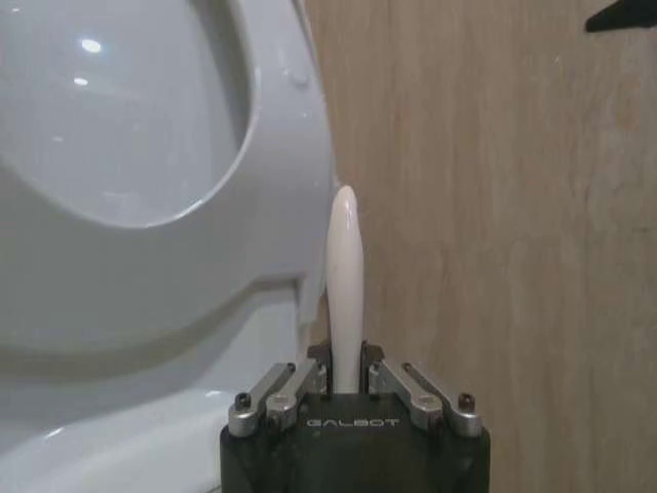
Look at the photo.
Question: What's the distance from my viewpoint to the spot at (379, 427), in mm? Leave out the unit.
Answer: 118

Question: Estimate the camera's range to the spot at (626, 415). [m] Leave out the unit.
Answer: 0.38

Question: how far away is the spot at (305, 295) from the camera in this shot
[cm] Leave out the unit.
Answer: 35

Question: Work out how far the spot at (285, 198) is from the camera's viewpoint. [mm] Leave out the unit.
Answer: 311

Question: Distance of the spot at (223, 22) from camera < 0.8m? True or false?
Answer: true

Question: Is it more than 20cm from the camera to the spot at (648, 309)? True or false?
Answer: true

